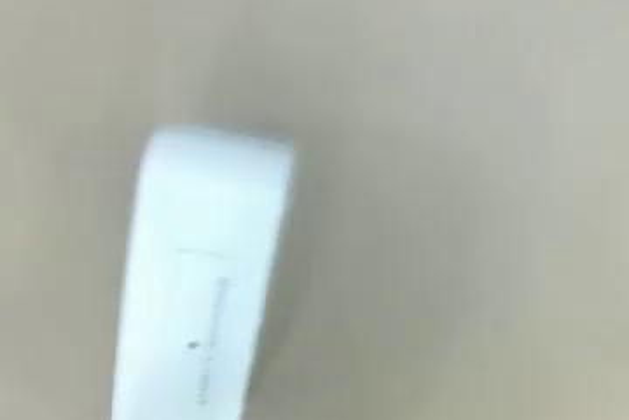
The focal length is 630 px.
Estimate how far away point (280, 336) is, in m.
0.29
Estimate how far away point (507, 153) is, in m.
0.25
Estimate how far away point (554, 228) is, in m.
0.26
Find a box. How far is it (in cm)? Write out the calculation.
Pixel: (203, 307)
Edges: (121, 295), (262, 319)
Size in pixels = √((262 − 121)² + (319 − 295)²) = 143 px
True size ≈ 5.0 cm
Distance from the camera = focal length × true size ÷ size in pixels = 630 × 5.0 ÷ 143 = 22.0 cm
